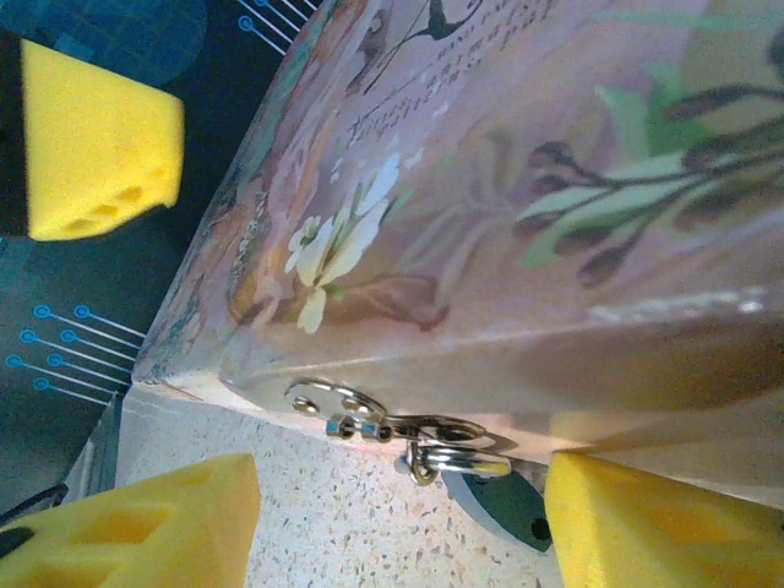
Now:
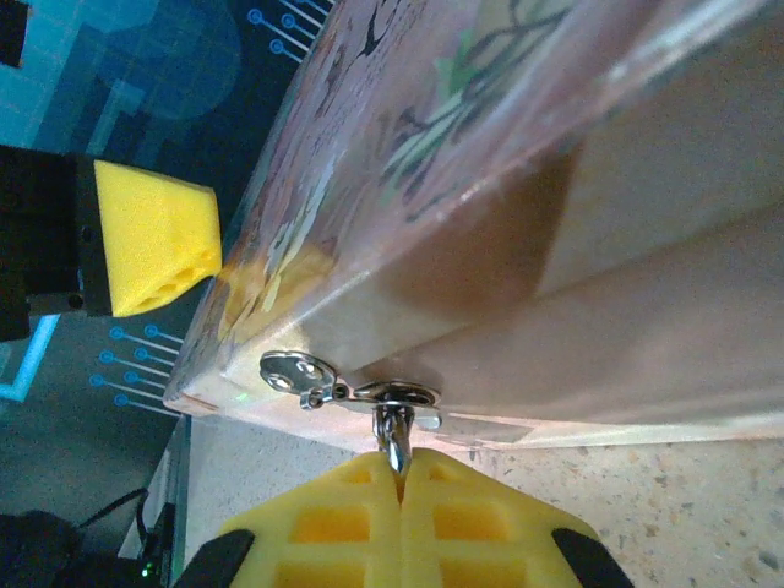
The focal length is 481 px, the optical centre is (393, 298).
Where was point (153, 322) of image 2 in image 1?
[85, 302]
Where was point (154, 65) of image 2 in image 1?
[108, 25]
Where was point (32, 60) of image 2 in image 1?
out of view
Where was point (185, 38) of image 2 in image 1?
[145, 0]
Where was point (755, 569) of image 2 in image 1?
out of view
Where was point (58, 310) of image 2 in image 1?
out of view
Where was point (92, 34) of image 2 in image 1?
out of view
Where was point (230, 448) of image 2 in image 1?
[167, 449]
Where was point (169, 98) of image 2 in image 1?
[122, 63]
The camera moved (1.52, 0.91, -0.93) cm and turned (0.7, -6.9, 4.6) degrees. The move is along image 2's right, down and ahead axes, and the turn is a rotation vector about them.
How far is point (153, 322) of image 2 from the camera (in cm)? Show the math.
Match in image 1: (85, 302)
Lens distortion: small
Corrected for the turn = (85, 302) rotated by (-0.7, 6.9, -4.6) degrees = (162, 328)
Disparity in x = 162 - 153 = 9 px, too small to triangulate
Depth by eye ≈ 67.3 cm
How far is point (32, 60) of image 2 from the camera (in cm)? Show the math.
Match in image 1: out of view, so can't triangulate
Depth by eye ≈ 56.3 cm
